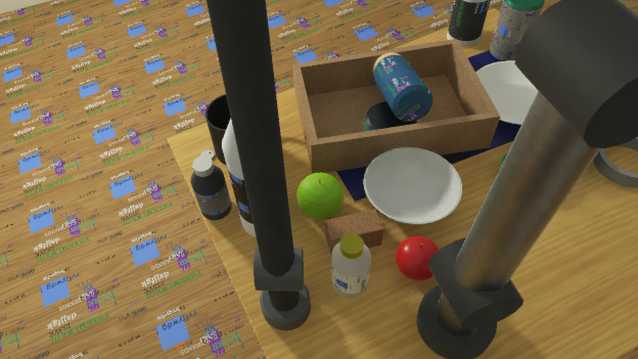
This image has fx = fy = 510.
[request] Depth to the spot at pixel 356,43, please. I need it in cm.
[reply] 239.8
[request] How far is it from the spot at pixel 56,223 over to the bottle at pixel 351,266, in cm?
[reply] 154.2
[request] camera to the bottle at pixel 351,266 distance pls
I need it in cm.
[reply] 66.7
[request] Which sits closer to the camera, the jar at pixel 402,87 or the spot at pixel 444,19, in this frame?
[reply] jar at pixel 402,87
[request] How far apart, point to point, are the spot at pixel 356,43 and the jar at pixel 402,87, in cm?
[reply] 165.4
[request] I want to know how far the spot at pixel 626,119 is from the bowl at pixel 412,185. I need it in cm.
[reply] 50.0
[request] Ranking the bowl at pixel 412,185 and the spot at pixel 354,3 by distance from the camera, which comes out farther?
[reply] spot at pixel 354,3
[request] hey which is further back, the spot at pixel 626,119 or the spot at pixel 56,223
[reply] spot at pixel 56,223
